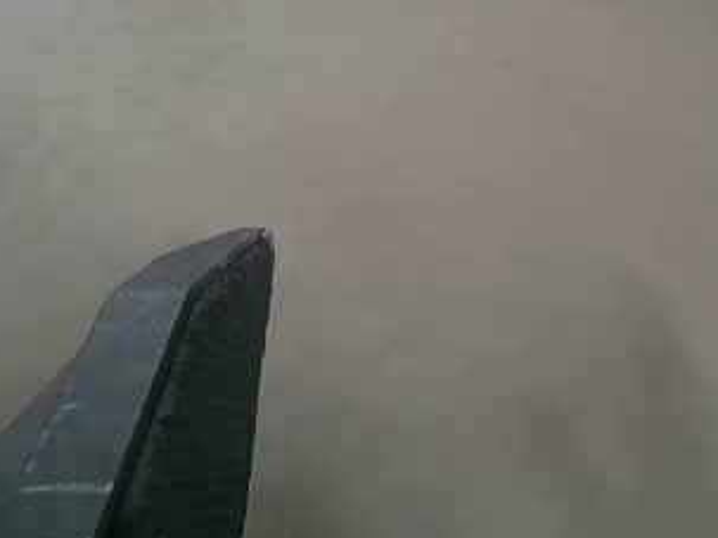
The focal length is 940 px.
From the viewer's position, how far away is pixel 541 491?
0.10 meters

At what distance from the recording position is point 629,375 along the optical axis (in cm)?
11.3

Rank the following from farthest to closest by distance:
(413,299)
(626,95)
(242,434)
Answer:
(626,95), (413,299), (242,434)

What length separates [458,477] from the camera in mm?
105

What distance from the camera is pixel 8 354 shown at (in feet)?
0.34

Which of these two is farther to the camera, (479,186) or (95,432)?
(479,186)

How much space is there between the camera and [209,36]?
13.7cm

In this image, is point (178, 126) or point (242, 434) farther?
point (178, 126)

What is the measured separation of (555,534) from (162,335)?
0.05 metres

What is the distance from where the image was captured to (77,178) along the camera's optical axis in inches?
4.69

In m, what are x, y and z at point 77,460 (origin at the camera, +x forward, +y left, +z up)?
(0.065, 0.019, -0.013)

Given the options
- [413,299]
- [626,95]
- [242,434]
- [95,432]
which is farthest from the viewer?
[626,95]

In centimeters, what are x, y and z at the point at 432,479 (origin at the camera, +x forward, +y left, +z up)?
(10.4, -0.8, -2.3)

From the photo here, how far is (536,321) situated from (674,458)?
0.02 metres

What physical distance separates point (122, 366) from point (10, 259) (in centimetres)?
4.5

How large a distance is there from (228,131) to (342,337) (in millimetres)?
34

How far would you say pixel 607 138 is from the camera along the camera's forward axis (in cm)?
13.7

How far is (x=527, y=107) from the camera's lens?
138mm

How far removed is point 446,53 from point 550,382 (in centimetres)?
5.7

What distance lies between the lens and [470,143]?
5.23 inches

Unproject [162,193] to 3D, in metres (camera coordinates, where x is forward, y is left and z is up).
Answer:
(0.119, 0.024, 0.010)

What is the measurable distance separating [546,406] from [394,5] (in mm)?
70

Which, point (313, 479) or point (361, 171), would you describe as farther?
point (361, 171)
